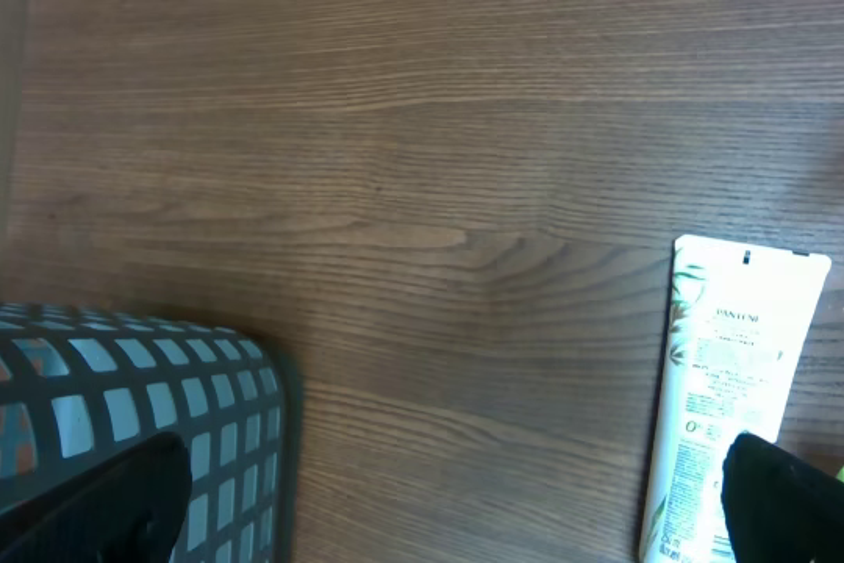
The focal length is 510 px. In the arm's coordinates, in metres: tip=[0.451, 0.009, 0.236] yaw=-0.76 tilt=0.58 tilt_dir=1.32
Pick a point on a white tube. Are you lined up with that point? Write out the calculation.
White tube: pixel (729, 393)
Going straight down, the gripper lands at: (561, 352)
Error right in the picture ≈ 0.092 m
Error up in the picture ≈ -0.016 m
Picture right, in the arm's axes = (cos(yaw), sin(yaw)) = (cos(-0.76), sin(-0.76)) = (0.725, -0.689)
Picture up, in the arm's axes = (-sin(yaw), cos(yaw)) = (0.689, 0.725)
Move = error right × picture right + error up × picture up = 0.092 × (0.725, -0.689) + (-0.016) × (0.689, 0.725) = (0.056, -0.075) m
Target = tip + move = (0.451, 0.009) + (0.056, -0.075) = (0.507, -0.066) m
Length of the move = √(0.056² + (-0.075)²) = 0.094 m
Lined up (within 0.02 m)? 0.094 ≥ 0.02, so no
